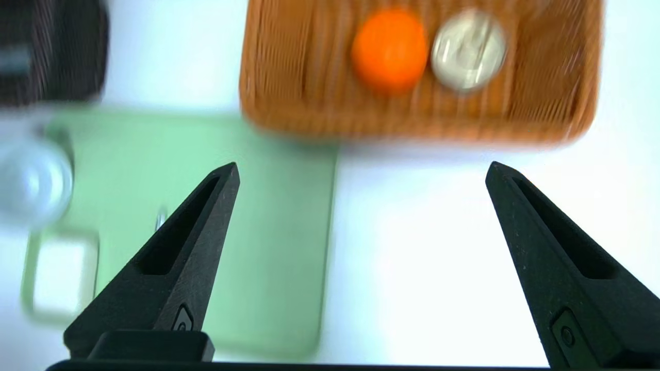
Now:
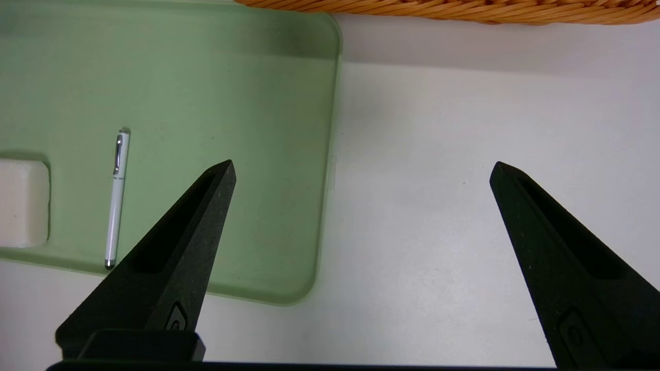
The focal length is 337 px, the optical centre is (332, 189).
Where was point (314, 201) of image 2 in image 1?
[317, 267]
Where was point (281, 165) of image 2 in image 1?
[289, 237]
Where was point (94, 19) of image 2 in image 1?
[140, 122]
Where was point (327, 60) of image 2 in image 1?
[325, 150]
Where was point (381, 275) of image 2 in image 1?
[375, 332]
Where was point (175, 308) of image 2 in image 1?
on the gripper
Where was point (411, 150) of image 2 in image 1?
[397, 223]
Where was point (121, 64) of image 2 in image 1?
[161, 157]
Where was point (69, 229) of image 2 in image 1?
hidden
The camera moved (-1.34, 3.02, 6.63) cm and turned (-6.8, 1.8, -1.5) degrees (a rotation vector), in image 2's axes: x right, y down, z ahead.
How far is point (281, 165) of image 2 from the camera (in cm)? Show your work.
In image 1: (289, 237)
Lens distortion: small
Corrected for the turn = (289, 237) rotated by (6.8, -1.8, 1.5) degrees = (278, 196)
Disparity in y = 196 - 165 = 31 px
Pixels from centre = 196 - 189 = 7 px
Depth = (focal length * move down - pixels from centre * move ahead) / disparity = (337 * 3.02 - 7 * 6.63) / 31 = (1017.74 - 46.41) / 31 = 971.33 / 31 = 31.3 cm
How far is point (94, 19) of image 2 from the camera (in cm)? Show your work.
In image 1: (140, 122)
Lens distortion: small
Corrected for the turn = (140, 122) rotated by (6.8, -1.8, 1.5) degrees = (122, 72)
Disparity in y = 72 - 19 = 53 px
Pixels from centre = 72 - 189 = -117 px
Depth = (focal length * move down - pixels from centre * move ahead) / disparity = (337 * 3.02 - (-117) * 6.63) / 53 = (1017.74 - (-775.71)) / 53 = 1793.45 / 53 = 33.8 cm
